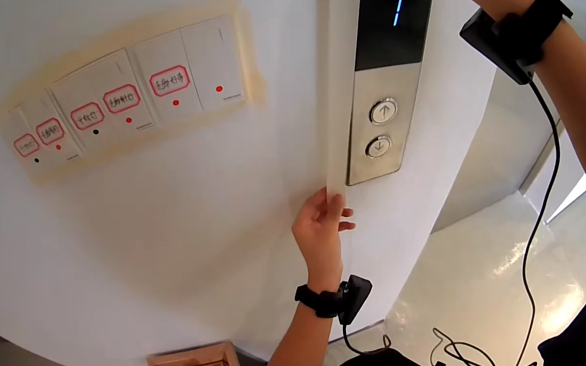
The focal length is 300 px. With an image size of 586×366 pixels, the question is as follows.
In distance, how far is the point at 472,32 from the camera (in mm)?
174

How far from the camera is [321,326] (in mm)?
351

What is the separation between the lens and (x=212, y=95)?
24.3 centimetres

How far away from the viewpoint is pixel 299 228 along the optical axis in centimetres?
37.4

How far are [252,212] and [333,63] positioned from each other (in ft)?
0.753

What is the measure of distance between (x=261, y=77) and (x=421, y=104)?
195 millimetres

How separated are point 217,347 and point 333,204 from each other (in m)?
0.672

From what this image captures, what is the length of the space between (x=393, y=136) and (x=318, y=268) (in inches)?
7.45

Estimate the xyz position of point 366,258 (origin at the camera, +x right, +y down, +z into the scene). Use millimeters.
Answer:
(160, 170, 631)

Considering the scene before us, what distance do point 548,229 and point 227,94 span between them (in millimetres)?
2541

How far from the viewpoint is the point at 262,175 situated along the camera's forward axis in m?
0.350

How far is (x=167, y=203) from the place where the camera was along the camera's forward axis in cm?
33.6

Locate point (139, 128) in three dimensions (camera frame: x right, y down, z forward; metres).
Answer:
(-0.141, -0.047, 0.240)

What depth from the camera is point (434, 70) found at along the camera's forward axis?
0.923ft

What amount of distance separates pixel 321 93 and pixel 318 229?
17.2 cm

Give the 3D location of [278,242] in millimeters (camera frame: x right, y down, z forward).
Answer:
(-23, 93, 461)

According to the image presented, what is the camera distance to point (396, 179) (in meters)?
0.437

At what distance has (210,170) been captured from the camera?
319mm
